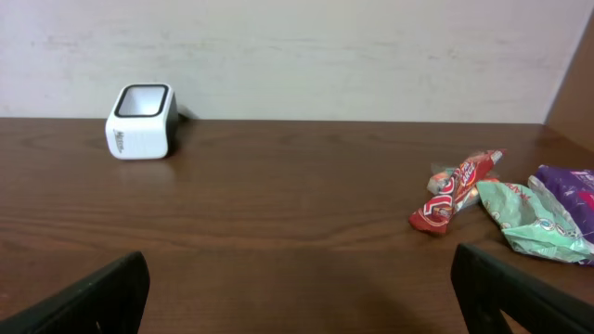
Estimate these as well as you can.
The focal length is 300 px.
gap between jaw tips and the red snack wrapper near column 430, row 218 in cm? Just the number. 28.6
Which side of the fingers is the purple packet near column 568, row 182 on, and how far over in cm? Just the number. Positive means right. 32.4
Give me the fingertip distance to the green packet near column 541, row 236. [cm] Just the number. 32.2
